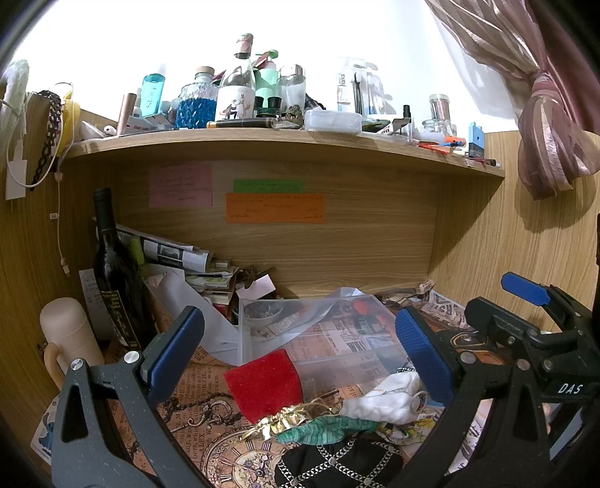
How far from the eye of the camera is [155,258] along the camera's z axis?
1.053 ft

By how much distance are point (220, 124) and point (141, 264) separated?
0.25 m

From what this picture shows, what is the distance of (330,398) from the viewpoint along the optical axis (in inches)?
10.40

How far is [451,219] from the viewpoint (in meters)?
0.48

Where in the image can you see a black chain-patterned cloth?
(338, 466)

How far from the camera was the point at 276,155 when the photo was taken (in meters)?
0.36

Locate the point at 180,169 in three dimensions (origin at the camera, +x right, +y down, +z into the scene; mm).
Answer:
(-244, -149, 410)

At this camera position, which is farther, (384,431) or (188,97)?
(188,97)

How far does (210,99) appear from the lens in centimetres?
24.8

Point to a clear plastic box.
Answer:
(360,338)

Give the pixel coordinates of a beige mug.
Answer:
[68, 338]

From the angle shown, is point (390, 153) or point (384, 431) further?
point (390, 153)

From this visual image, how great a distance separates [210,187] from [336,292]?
0.36 meters

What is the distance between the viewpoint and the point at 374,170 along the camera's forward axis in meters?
0.48

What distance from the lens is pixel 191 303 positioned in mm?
336

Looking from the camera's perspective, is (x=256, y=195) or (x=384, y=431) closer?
(x=384, y=431)

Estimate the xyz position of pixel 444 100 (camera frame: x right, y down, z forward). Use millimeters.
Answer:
(346, -340, 392)

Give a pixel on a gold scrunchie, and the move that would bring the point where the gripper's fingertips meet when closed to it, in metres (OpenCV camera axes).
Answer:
(285,417), offset (-0.014, 0.141, 0.053)

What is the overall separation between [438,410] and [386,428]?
106 millimetres

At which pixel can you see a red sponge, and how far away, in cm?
(264, 383), 21.5 cm

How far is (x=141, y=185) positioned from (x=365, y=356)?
1.712 feet

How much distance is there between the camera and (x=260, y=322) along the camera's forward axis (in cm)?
40.8

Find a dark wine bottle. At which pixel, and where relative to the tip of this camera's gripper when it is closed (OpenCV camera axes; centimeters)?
(113, 270), offset (-24.2, 0.2, 9.4)
